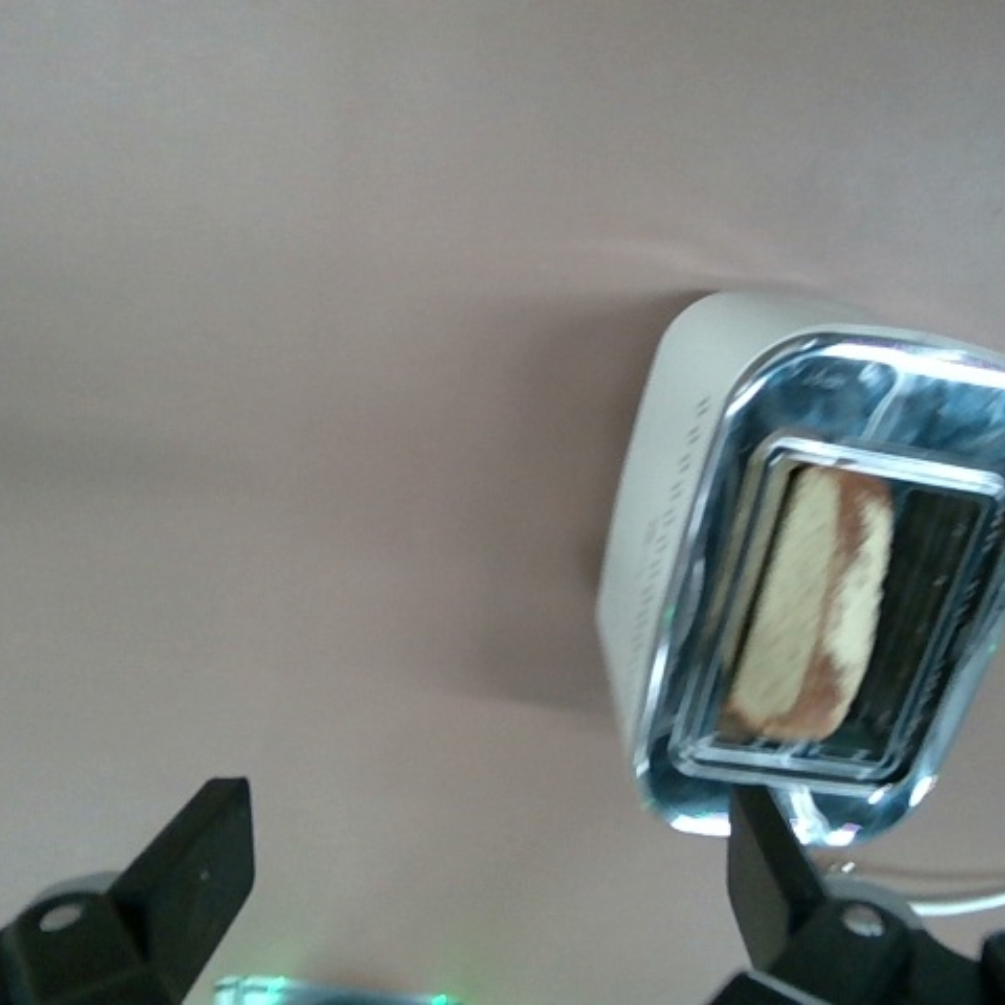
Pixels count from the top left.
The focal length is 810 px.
Query: Tell me the distance between the camera and the bread near (805, 654). Reply in plain English.
Result: The depth of the bread near (805, 654) is 31.3 centimeters.
Query: How long is the bread near (805, 654) from one end to the other? Reply in plain English.
Result: The overall length of the bread near (805, 654) works out to 11.1 centimeters.
